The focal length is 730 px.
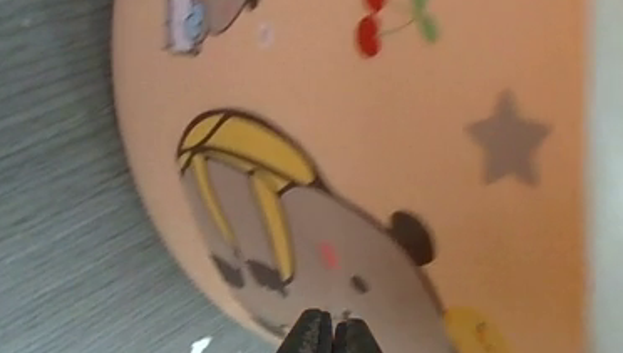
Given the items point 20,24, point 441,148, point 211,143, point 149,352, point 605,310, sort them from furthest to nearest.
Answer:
point 149,352, point 20,24, point 211,143, point 441,148, point 605,310

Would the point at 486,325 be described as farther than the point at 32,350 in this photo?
No

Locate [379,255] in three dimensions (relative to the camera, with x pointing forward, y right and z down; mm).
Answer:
(142, 14, 16)

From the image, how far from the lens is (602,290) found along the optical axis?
0.094 m

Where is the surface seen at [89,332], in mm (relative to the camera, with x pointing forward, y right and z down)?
(219, -67, 48)

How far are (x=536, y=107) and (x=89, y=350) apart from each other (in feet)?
0.534

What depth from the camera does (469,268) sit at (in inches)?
4.98

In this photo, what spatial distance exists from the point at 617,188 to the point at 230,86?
3.61 inches

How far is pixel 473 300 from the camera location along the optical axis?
129 mm

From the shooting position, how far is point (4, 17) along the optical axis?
19.3 centimetres

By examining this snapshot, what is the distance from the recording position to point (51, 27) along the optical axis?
8.00 inches

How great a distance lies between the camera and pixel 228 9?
0.524 feet

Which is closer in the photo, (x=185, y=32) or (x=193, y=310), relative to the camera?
(x=185, y=32)

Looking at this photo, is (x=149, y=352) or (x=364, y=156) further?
(x=149, y=352)

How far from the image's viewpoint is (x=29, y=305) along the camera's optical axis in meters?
0.204

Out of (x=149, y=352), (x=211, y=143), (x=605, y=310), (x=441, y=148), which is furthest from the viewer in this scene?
(x=149, y=352)

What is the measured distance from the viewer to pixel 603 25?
9.4 centimetres

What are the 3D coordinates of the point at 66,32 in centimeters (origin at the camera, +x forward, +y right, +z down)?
(20.7, -6.7, -3.9)

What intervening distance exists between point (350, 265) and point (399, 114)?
3.7cm

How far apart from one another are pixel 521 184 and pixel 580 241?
1.3 centimetres

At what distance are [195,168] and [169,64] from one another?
25mm

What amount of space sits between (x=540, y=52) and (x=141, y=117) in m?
0.114

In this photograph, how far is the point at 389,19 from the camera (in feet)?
0.421
